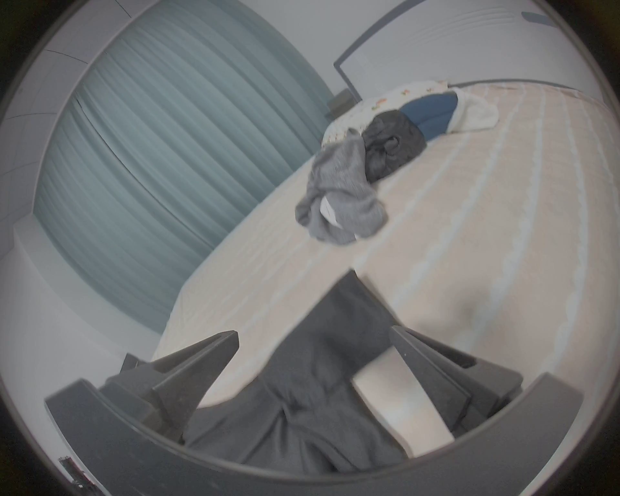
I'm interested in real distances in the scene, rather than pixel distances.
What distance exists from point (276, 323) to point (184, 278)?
1727 millimetres

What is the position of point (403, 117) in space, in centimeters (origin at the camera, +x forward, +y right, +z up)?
(27.0, 20.2, 27.9)

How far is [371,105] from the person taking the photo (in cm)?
53.2

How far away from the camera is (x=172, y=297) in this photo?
1.493 m

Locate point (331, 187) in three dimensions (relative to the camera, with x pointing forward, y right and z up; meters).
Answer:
(0.262, 0.036, 0.099)

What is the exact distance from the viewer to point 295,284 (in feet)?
0.892

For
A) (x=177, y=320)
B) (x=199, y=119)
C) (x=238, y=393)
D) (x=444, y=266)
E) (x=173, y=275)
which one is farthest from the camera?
(x=173, y=275)

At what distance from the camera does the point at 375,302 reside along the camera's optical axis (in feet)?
0.503

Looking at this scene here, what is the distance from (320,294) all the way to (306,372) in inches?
4.23

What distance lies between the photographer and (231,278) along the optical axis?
490mm

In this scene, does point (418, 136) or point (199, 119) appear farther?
point (199, 119)

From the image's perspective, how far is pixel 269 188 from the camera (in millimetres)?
1344

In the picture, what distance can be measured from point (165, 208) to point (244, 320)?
1.460 meters

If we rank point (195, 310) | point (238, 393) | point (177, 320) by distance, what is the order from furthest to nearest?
point (177, 320) → point (195, 310) → point (238, 393)

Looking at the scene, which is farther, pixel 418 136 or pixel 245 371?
pixel 418 136

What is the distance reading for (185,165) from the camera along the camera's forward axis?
1.050 m

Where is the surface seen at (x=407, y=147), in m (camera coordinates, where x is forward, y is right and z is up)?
(0.278, 0.199, 0.205)

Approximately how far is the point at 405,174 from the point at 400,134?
91mm

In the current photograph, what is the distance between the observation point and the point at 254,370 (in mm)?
199

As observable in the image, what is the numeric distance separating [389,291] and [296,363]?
119 mm

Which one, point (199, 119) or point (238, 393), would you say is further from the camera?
point (199, 119)

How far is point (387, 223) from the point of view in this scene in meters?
0.230

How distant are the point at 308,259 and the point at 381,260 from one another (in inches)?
5.29
